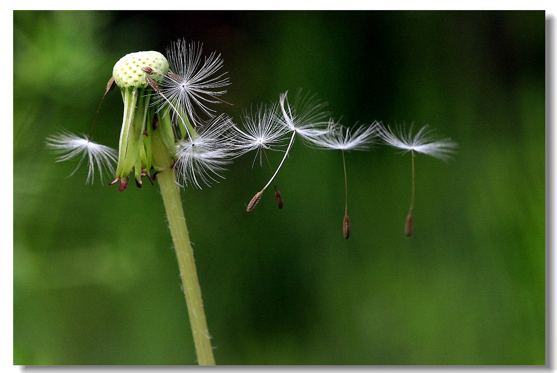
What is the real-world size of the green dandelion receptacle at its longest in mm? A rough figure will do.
It's 14 mm long.
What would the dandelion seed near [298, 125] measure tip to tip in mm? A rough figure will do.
It comes to about 16 mm.
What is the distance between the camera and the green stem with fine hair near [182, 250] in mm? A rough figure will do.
Around 89 mm.
